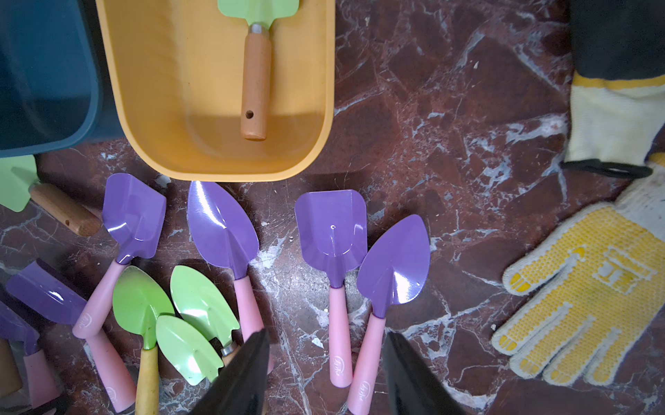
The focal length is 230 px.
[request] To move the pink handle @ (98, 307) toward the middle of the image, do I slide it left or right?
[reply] Right
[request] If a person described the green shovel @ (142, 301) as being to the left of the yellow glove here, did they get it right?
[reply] Yes
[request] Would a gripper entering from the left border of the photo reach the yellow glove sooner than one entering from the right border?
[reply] No
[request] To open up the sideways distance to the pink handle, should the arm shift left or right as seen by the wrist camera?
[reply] Right
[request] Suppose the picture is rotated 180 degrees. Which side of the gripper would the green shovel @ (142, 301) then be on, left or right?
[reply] Right
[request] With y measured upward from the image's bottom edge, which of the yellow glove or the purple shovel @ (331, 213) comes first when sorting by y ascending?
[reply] The yellow glove
